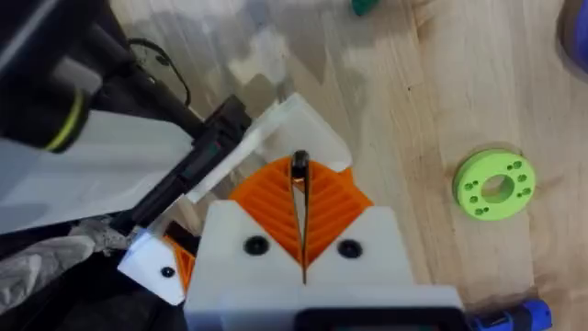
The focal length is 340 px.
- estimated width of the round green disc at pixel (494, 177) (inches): 3.6
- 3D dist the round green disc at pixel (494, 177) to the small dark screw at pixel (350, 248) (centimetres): 35.0
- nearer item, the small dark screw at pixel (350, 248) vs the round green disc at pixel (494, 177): small dark screw
